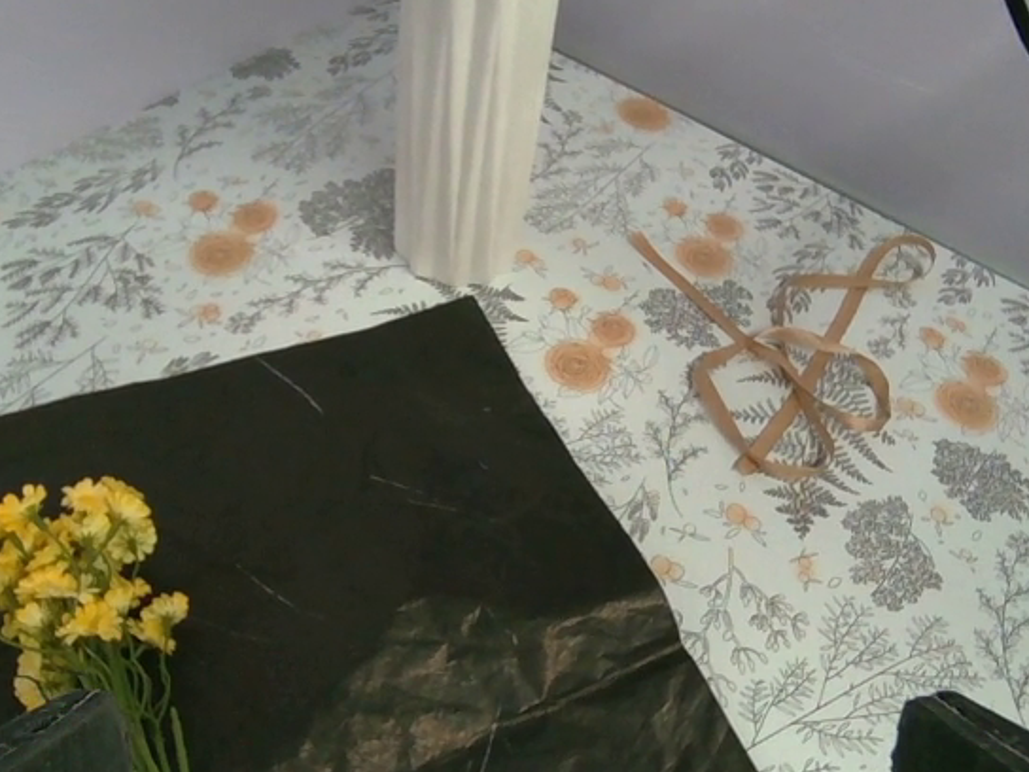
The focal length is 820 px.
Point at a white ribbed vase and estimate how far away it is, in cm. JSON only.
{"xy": [475, 31], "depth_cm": 40.4}
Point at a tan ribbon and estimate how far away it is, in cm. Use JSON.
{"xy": [765, 343], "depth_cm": 52.9}
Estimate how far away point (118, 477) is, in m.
0.417
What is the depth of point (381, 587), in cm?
39.4
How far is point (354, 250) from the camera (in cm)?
53.8
